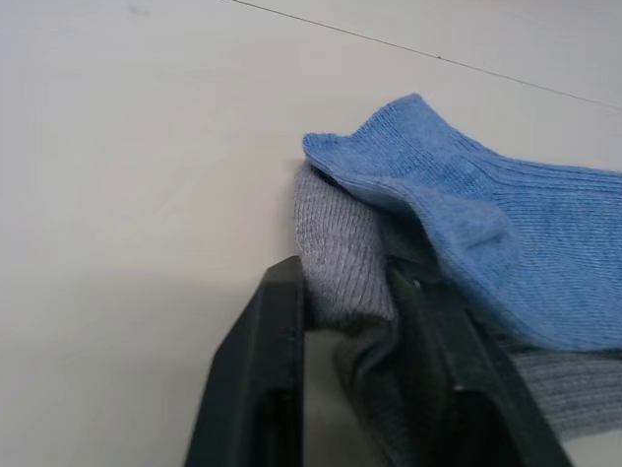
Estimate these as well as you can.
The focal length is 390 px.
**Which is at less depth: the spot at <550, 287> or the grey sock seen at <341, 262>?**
The grey sock seen at <341, 262>.

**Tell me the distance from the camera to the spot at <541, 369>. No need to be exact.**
Approximately 85 mm.

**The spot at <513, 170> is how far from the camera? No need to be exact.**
Approximately 129 mm.

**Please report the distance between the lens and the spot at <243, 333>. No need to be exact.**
Approximately 66 mm.

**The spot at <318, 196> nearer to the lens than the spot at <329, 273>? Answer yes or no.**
No.

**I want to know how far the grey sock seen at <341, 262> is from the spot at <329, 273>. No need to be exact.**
Approximately 4 mm.

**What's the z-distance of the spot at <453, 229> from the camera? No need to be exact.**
Approximately 90 mm.

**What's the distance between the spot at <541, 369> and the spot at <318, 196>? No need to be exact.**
Approximately 65 mm.

